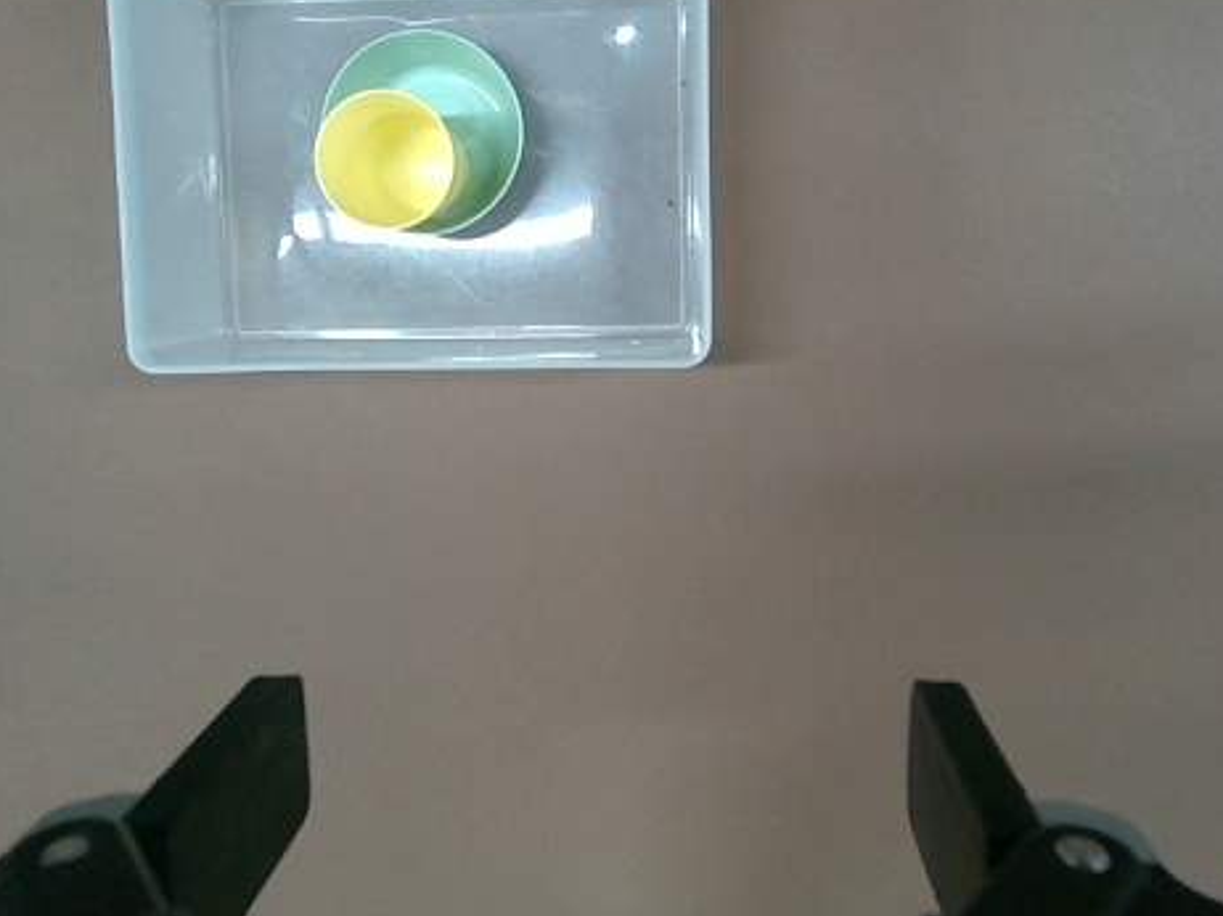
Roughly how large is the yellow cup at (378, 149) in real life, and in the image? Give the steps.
Physical span ~ 7.8 cm
Edge pixels: (342, 101), (429, 218)
Span in the image = sqrt((429 - 342)**2 + (218 - 101)**2) = 146 px
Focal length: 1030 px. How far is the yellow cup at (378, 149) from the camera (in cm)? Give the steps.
Depth = focal length * physical span / span in the image = 1030 * 7.8 / 146 = 55.0 cm
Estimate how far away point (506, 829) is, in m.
0.68
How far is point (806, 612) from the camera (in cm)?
66.0
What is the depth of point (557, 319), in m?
0.65
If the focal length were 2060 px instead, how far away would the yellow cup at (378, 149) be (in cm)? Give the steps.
Depth = focal length * physical span / span in the image = 2060 * 7.8 / 146 = 110.1 cm
